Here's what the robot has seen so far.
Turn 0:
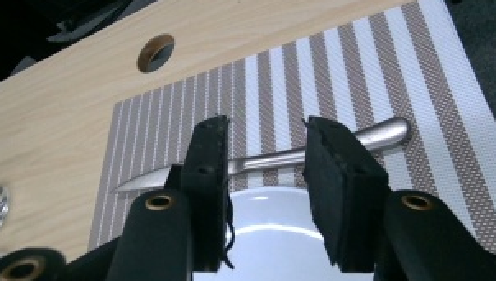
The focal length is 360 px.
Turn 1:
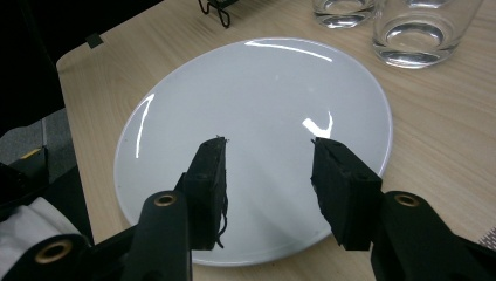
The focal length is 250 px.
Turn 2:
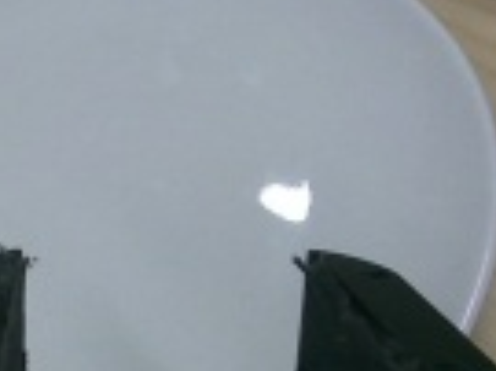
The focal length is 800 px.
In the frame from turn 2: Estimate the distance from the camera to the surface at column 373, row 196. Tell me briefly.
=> Maybe 0.183 m.
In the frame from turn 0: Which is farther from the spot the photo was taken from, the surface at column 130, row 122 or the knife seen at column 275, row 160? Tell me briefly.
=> The surface at column 130, row 122, by depth.
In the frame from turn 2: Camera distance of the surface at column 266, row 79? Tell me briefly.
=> Close to 0.215 m.
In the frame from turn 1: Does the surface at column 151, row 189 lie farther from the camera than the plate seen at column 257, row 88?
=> nope
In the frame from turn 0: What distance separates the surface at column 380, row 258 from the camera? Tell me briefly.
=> About 0.076 m.
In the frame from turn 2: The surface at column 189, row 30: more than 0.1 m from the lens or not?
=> yep
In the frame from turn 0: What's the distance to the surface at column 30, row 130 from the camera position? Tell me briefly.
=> Looks like 0.423 m.
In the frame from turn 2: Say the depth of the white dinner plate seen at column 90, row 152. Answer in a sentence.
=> I'd estimate 0.210 m.
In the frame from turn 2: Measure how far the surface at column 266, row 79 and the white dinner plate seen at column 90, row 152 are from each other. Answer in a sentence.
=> My estimate is 0.050 m.
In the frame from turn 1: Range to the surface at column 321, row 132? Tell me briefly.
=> 0.186 m, roughly.
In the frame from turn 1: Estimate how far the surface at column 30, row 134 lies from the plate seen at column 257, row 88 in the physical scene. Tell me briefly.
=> Close to 1.734 m.
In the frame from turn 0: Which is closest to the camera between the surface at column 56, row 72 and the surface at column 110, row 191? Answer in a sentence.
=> It's the surface at column 110, row 191.
